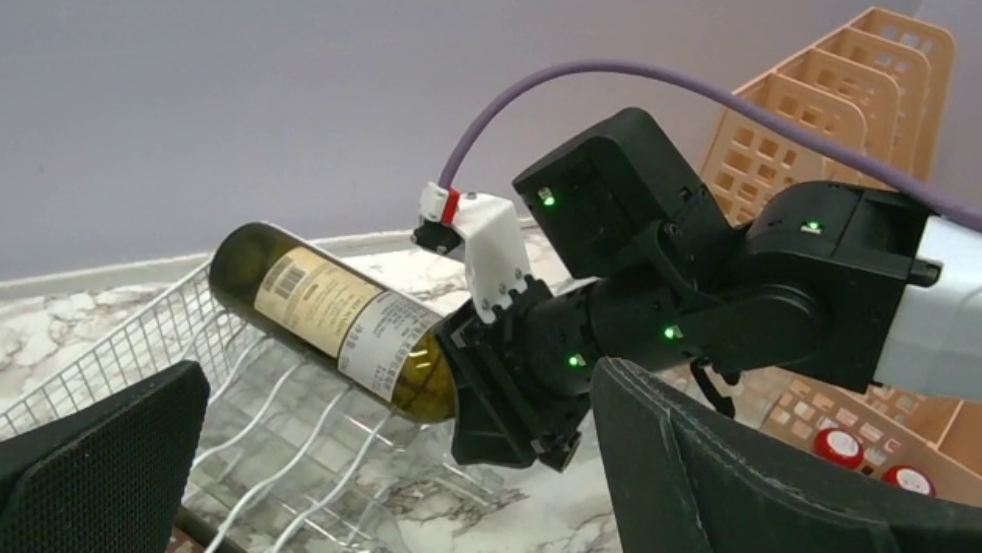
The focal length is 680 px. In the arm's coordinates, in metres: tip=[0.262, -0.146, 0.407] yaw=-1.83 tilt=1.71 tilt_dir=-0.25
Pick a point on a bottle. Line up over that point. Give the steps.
Bottle: at (330, 311)
Going straight down, the gripper lands: below the image
Error right in the image ≈ -0.041 m
Error up in the image ≈ 0.238 m
Image right, in the arm's axes = (cos(yaw), sin(yaw)) = (cos(-1.83), sin(-1.83)) = (-0.256, -0.967)
Image up, in the arm's axes = (-sin(yaw), cos(yaw)) = (0.967, -0.256)
Move = error right × image right + error up × image up = -0.041 × (-0.256, -0.967) + 0.238 × (0.967, -0.256) = (0.241, -0.021) m
New position = tip + move = (0.262, -0.146) + (0.241, -0.021) = (0.503, -0.167) m
Distance to move = √(0.241² + (-0.021)²) = 0.242 m
Lined up before moving (within 0.02 m)? 0.242 ≥ 0.02, so no
